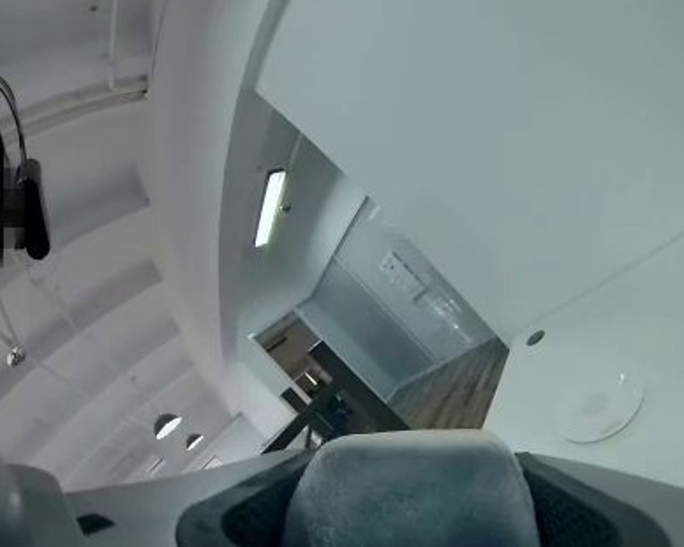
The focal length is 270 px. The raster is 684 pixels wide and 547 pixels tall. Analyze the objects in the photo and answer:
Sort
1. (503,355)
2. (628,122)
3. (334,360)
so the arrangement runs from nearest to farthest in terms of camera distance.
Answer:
(628,122)
(334,360)
(503,355)

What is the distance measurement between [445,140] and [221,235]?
5.187ft

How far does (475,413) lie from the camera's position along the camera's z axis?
75.99 inches

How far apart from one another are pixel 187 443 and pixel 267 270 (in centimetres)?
422.4

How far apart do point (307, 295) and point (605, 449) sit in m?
5.273

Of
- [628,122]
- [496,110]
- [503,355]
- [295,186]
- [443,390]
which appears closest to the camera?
[628,122]

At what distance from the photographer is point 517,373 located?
1.805 feet

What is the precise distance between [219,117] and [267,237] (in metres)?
2.700

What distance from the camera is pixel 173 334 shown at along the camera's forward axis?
5044 millimetres

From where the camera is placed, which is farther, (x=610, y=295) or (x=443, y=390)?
(x=443, y=390)

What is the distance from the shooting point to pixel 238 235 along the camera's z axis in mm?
1976

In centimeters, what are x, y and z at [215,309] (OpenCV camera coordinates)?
(-126.7, 32.5, 265.5)

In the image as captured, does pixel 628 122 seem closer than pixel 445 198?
Yes

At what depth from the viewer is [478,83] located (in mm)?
571

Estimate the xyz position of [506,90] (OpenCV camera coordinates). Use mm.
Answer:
(371, -478, 532)

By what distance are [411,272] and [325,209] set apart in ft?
5.249

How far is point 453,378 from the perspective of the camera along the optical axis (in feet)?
10.051

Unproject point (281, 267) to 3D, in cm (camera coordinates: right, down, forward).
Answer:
(-111.2, -12.3, 503.1)

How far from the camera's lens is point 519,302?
0.705 m

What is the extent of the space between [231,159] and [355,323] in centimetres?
393.3

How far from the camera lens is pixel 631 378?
0.233 m

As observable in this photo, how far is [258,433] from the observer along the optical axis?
5.190 m
